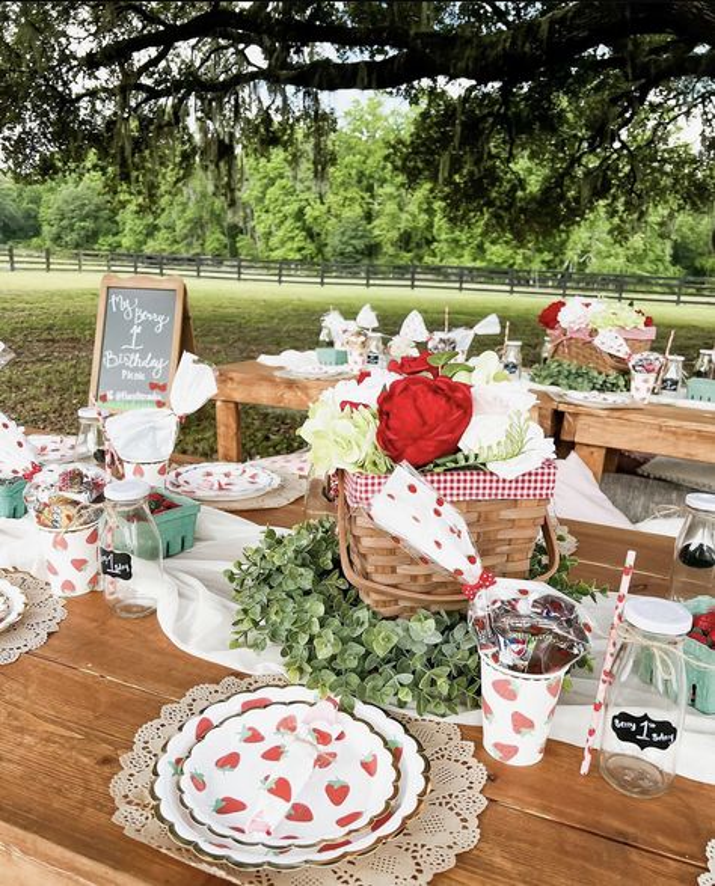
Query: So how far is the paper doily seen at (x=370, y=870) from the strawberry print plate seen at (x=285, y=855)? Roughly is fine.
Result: 72 mm
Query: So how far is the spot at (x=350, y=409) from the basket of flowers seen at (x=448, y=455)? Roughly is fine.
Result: 116 mm
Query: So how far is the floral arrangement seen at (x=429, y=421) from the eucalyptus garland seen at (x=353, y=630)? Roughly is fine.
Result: 232 mm
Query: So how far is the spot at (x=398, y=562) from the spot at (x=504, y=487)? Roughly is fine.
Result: 134 mm
